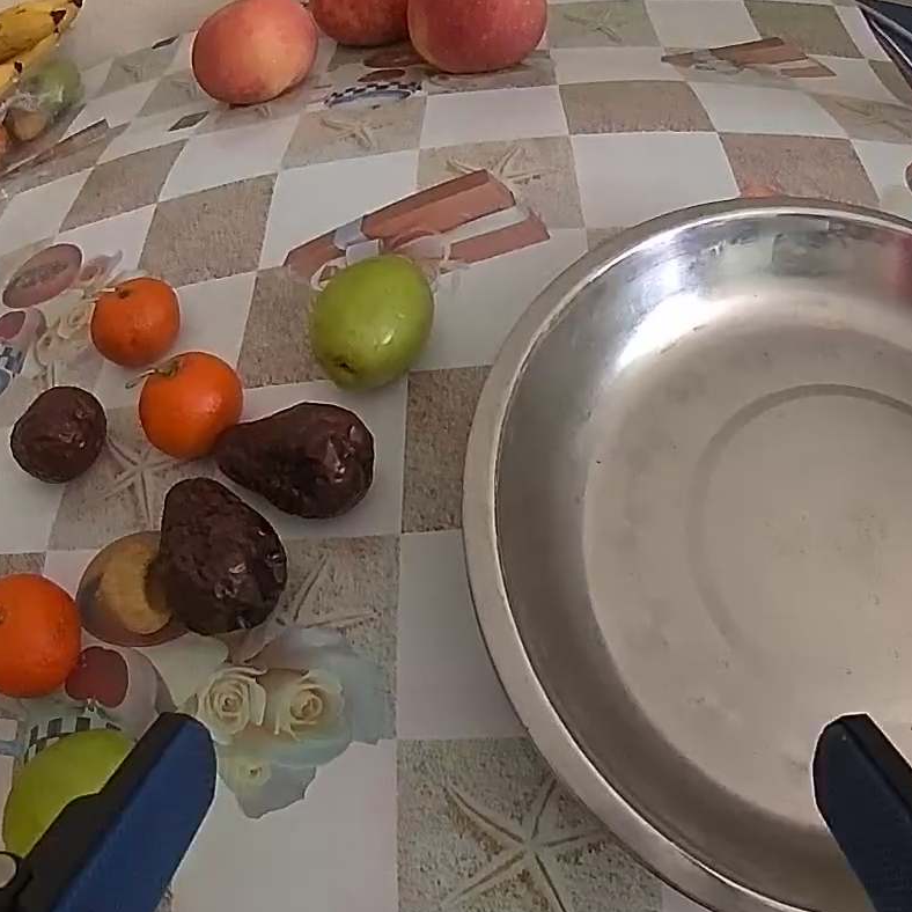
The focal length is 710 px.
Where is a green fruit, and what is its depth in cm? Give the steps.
Pixel: (374, 314)
Endpoints: (314, 356), (430, 287)
Size in pixels = sqrt((430 - 314)^2 + (356 - 287)^2) = 135 px
Actual size ≈ 4.2 cm
Distance from the camera = focal length * actual size / size in pixels = 710 * 4.2 / 135 = 22.1 cm
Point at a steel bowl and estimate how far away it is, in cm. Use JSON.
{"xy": [792, 465], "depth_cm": 20.4}
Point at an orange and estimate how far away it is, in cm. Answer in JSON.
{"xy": [21, 627], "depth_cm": 16.6}
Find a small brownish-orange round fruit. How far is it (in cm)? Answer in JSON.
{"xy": [137, 318], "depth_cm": 22.4}
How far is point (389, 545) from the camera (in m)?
0.202
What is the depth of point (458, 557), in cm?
19.9
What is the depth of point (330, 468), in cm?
18.5
